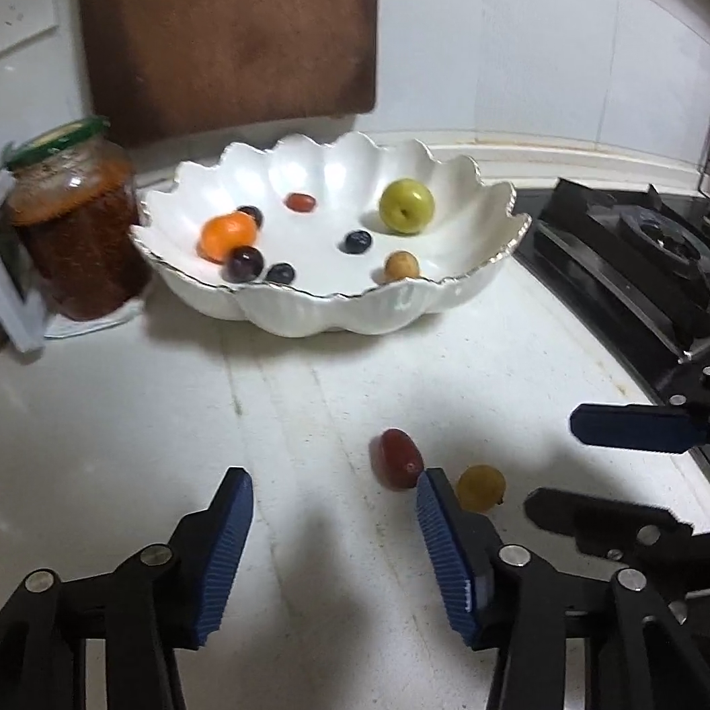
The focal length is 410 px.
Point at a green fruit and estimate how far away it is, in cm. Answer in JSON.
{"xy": [407, 204], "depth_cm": 31.4}
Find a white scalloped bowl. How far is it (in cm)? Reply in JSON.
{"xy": [471, 234], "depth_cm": 30.8}
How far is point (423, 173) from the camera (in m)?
0.356
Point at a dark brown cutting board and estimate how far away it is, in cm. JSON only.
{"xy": [251, 22], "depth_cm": 26.0}
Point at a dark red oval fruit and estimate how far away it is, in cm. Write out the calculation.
Position in the image: (400, 456)
Edge pixels: (399, 429), (405, 488)
Apparent size = sqrt((405 - 399)**2 + (488 - 429)**2) = 59 px
Physical size ~ 2.9 cm
Depth = focal length * physical size / apparent size = 410 * 2.9 / 59 = 20.2 cm
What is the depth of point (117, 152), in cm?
24.5
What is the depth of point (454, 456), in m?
0.205
